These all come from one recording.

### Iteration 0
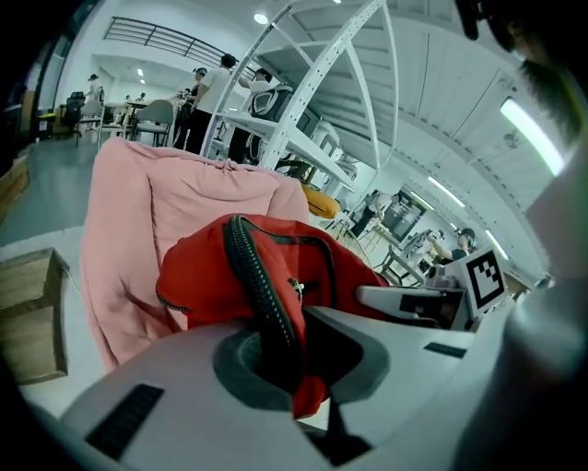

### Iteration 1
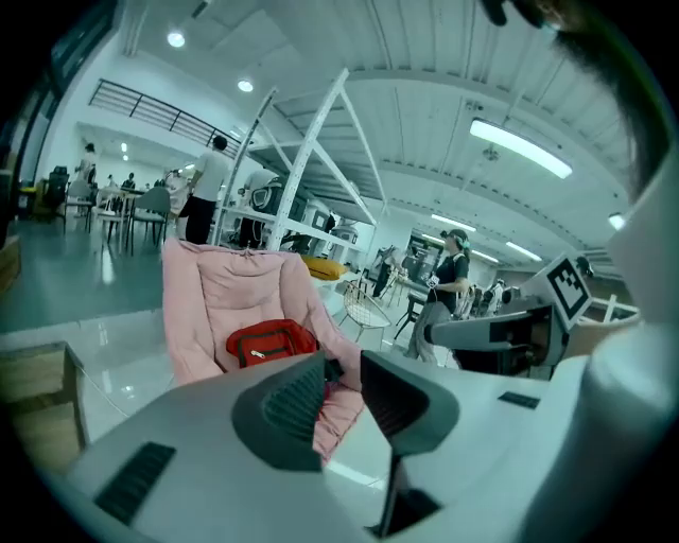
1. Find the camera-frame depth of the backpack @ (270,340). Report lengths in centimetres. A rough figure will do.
51 cm
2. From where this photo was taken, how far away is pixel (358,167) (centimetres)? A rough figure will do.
152 cm
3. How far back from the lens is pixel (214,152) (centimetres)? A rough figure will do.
152 cm
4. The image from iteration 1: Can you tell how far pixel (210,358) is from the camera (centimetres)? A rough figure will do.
35 cm
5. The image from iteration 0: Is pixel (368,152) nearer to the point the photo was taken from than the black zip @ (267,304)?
No
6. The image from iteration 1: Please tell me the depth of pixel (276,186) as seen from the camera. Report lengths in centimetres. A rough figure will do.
80 cm
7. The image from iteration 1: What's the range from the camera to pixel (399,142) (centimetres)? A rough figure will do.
206 cm
